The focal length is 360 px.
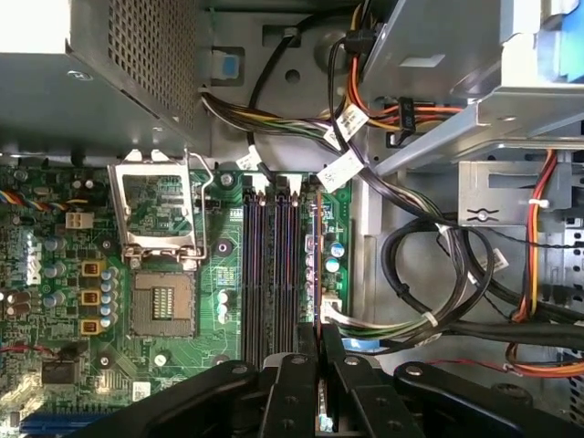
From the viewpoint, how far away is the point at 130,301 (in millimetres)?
230

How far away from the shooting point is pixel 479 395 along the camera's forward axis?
91 mm

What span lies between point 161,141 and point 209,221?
0.206ft

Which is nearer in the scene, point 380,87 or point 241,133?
point 380,87

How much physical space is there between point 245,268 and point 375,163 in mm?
108

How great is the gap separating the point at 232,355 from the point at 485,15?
0.725 feet

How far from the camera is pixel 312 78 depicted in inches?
9.50

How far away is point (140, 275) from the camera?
22.9 centimetres

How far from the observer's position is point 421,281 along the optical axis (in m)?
0.247

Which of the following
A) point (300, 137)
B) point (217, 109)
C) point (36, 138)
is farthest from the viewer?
point (300, 137)

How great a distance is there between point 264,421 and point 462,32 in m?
0.159

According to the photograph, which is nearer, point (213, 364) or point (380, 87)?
point (380, 87)

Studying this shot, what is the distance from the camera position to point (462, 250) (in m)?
0.192

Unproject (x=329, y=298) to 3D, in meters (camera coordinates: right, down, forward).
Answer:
(0.022, 0.045, 0.214)

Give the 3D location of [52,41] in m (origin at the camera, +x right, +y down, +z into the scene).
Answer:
(-0.059, -0.044, 0.087)

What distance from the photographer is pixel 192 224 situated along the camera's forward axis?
217mm

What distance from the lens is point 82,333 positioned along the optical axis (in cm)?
23.0

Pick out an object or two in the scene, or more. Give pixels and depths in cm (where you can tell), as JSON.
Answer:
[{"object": "ram", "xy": [319, 265]}, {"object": "green motherboard", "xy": [55, 275], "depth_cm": 22.8}, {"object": "open CPU socket", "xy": [165, 306], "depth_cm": 23.1}]
